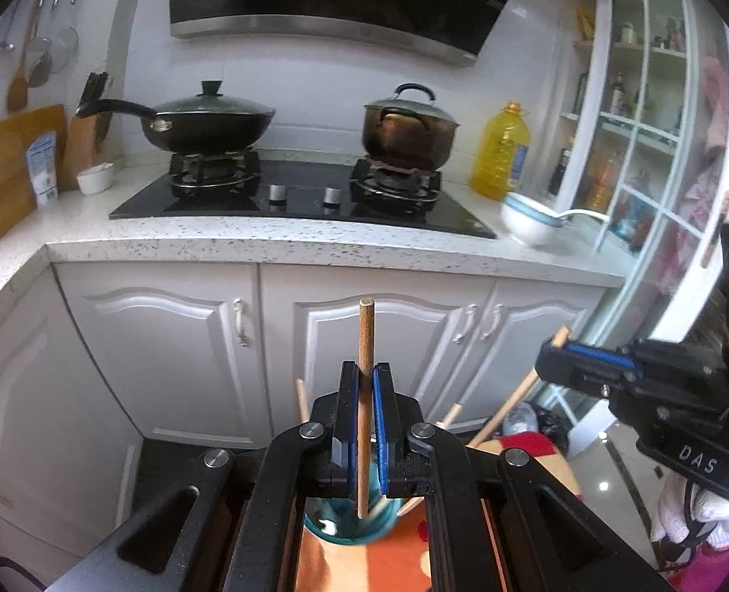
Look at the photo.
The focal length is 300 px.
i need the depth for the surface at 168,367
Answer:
547 millimeters
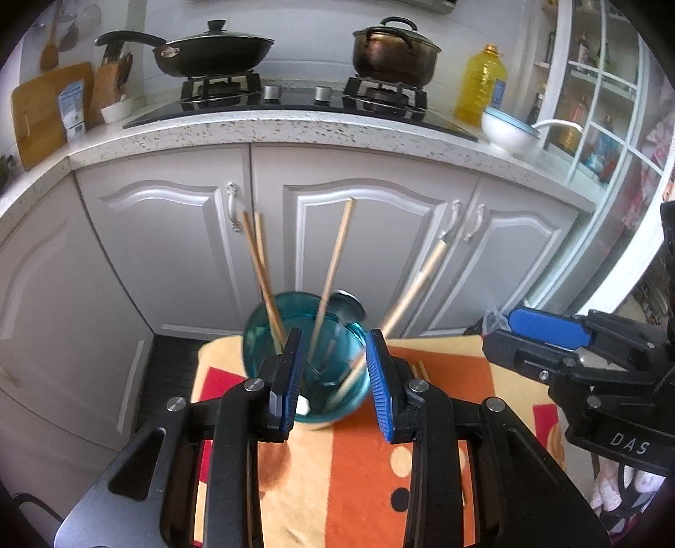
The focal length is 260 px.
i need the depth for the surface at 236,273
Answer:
588 millimeters
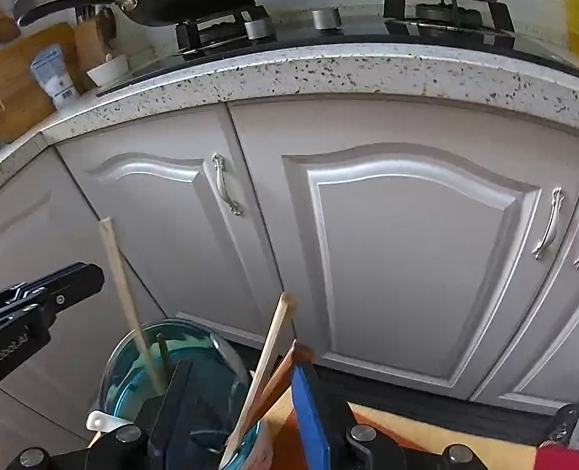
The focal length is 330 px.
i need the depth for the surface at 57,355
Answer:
592 millimeters
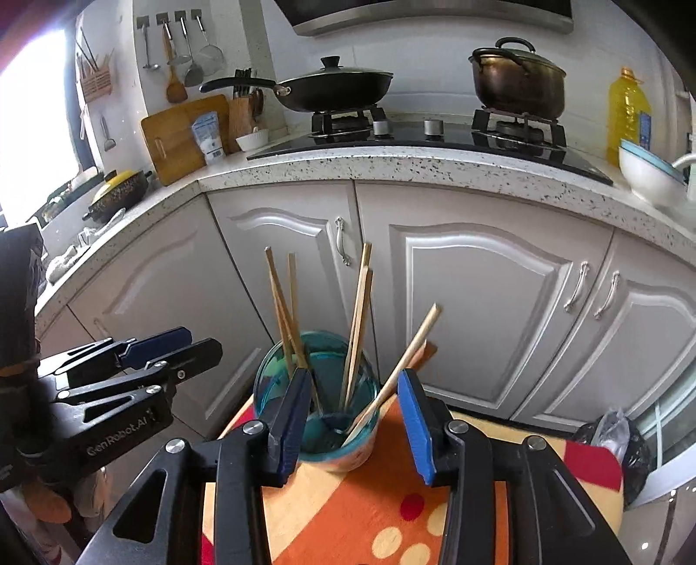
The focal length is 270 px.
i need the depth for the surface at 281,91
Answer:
461 millimeters
